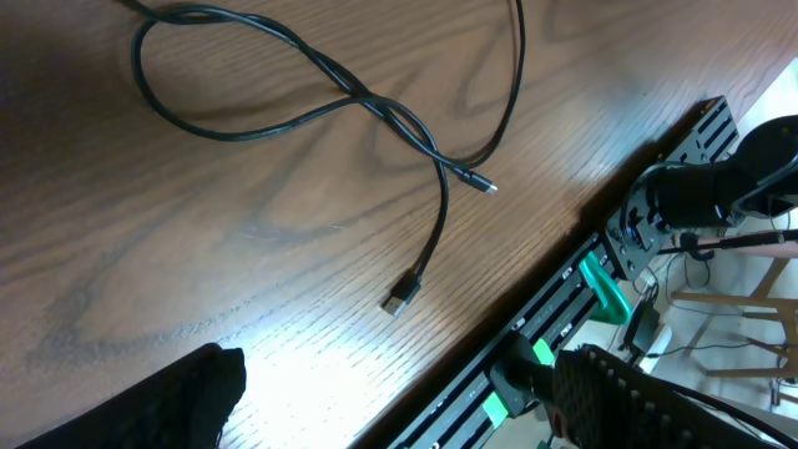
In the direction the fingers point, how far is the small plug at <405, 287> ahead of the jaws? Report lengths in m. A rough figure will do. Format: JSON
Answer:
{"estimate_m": 0.18}
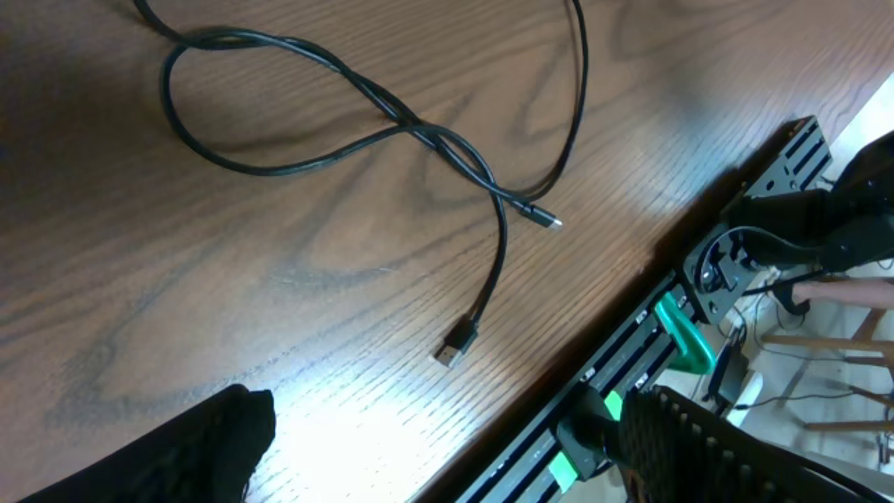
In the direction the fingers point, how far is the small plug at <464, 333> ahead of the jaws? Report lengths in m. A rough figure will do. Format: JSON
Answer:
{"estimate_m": 0.18}
